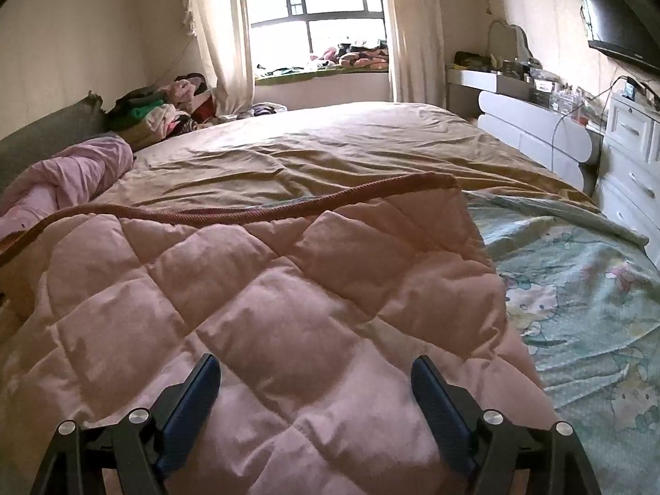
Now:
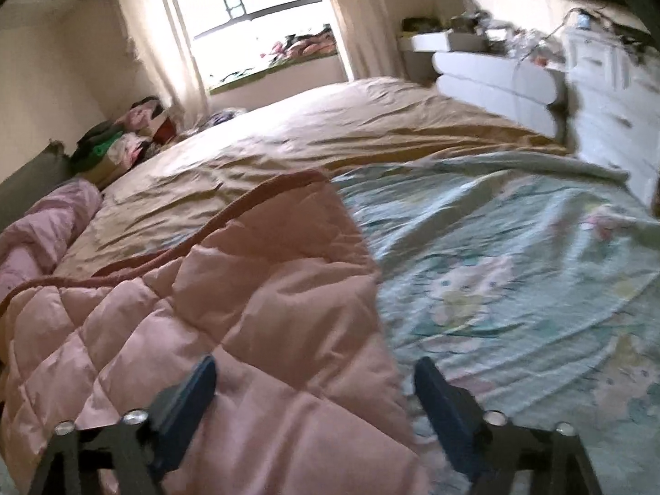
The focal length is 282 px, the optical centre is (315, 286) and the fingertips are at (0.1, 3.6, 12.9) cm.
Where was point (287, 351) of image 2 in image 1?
[457, 327]
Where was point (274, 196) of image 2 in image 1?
[425, 190]
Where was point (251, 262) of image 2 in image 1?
[400, 243]
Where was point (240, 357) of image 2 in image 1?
[407, 331]
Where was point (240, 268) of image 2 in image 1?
[390, 246]
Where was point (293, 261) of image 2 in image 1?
[437, 252]
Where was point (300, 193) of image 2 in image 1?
[446, 194]
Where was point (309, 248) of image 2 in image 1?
[449, 243]
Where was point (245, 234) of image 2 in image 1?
[397, 216]
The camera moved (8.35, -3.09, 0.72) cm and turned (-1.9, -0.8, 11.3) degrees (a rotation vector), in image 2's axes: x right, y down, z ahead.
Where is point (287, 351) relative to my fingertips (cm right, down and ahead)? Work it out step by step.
Match in image 1: (457, 327)
Lens distortion: too large to triangulate
Estimated depth: about 12.4 cm
Right of the camera = (x - centre x) * depth / focal length = (287 - 315) * 12.4 / 282 = -1.2 cm
Down from the camera = (y - centre y) * depth / focal length = (351 - 286) * 12.4 / 282 = 2.9 cm
From the fingertips = (right, down, depth) - fingertips = (-1.2, 2.9, 12.4) - (0.1, 3.6, 12.9) = (-1.3, -0.7, -0.5) cm
Would the fingertips close on that exact spot? yes
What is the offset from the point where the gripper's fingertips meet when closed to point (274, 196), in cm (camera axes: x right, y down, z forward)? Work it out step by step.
Match in image 1: (425, 190)
Lens distortion: too large to triangulate
Estimated depth: about 16.1 cm
Right of the camera: about -2.4 cm
Down from the camera: about -5.3 cm
From the fingertips = (right, down, depth) - fingertips = (-2.4, -5.3, 16.1) - (0.1, 3.6, 12.9) = (-2.5, -8.9, 3.2) cm
Would the fingertips close on that exact spot? no
